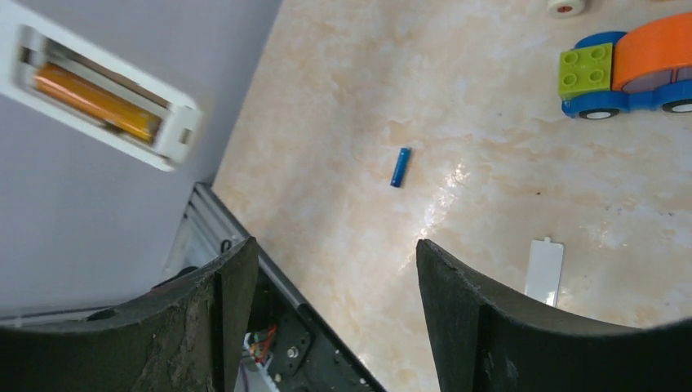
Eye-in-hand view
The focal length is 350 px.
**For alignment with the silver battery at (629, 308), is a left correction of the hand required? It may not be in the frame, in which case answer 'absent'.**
absent

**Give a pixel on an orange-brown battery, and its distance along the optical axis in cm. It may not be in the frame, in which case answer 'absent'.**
(94, 94), 13cm

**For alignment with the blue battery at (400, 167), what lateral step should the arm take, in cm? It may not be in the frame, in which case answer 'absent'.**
right by 6cm

